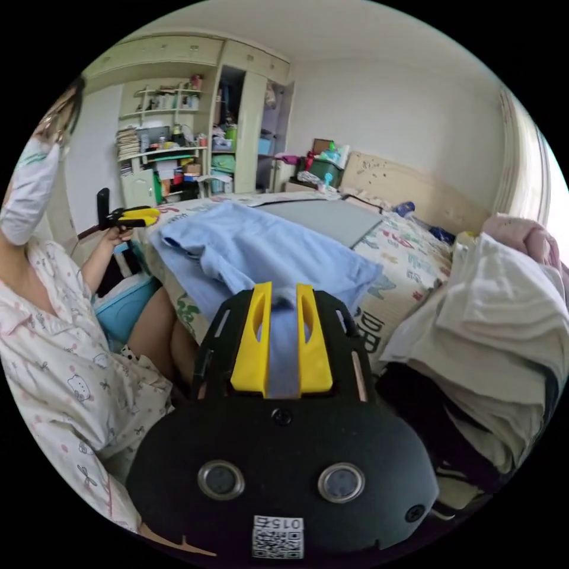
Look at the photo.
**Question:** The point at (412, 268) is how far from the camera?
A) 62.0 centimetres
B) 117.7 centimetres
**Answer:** A) 62.0 centimetres

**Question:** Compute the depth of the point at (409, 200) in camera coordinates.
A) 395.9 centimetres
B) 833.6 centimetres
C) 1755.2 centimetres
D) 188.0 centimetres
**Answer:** D) 188.0 centimetres

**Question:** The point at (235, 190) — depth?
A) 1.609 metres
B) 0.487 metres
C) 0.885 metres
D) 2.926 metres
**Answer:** D) 2.926 metres

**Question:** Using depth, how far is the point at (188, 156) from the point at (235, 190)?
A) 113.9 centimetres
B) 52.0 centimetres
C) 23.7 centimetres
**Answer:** A) 113.9 centimetres

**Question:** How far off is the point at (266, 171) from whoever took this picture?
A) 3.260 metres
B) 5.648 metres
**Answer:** A) 3.260 metres

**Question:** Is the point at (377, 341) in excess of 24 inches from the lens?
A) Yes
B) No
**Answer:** B) No

